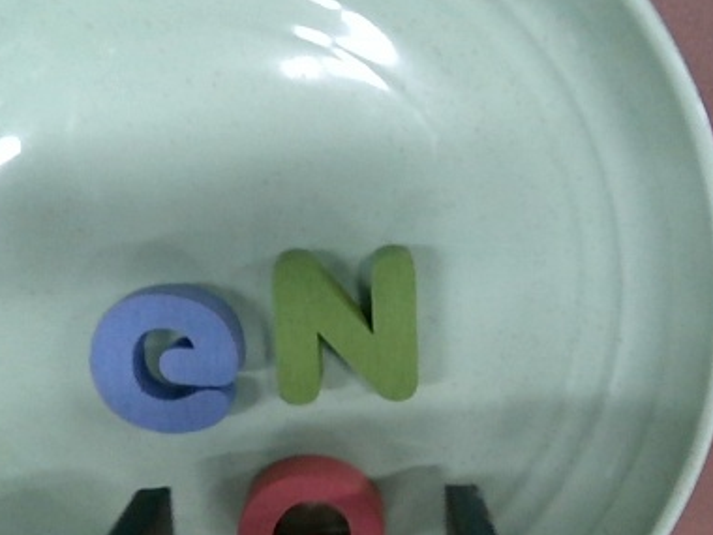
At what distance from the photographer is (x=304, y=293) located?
14.7 centimetres

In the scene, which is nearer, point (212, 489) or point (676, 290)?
point (676, 290)

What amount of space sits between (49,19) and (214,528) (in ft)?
0.377

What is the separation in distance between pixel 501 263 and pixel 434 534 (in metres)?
0.065

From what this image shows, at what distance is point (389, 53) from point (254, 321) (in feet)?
0.204

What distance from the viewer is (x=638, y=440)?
14.7cm

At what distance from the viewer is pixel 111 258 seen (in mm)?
153

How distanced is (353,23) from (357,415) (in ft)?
0.271

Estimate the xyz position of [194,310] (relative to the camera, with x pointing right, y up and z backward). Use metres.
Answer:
(-0.033, -0.009, -0.148)

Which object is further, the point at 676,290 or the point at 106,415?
the point at 106,415

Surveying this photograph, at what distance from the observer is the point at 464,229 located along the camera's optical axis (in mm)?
151

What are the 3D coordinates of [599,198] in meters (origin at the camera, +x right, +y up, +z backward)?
(0.049, 0.014, -0.145)

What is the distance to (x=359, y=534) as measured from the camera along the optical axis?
16.0 cm

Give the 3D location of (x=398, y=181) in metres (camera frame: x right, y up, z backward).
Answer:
(0.009, 0.018, -0.149)

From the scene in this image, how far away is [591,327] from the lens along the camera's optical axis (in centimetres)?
15.2

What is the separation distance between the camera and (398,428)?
16.1cm

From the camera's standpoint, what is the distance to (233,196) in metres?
0.150

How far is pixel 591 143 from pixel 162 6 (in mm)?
88

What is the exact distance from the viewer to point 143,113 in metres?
0.146

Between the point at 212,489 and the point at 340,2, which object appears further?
the point at 212,489

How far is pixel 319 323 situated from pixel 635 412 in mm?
66
